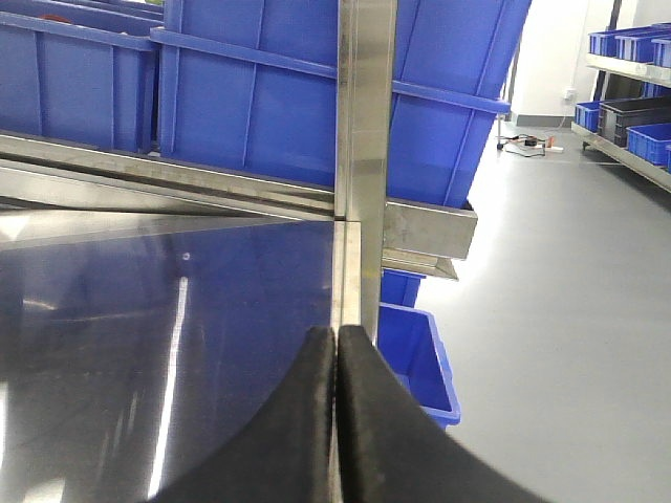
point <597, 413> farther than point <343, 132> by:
33.5 inches.
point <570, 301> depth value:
81.7 inches.
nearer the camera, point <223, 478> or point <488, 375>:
Point <223, 478>.
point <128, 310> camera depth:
17.3 inches.
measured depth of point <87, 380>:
13.9 inches.
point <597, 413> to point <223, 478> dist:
65.6 inches.
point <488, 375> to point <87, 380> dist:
57.6 inches.
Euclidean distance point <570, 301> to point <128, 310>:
78.1 inches.
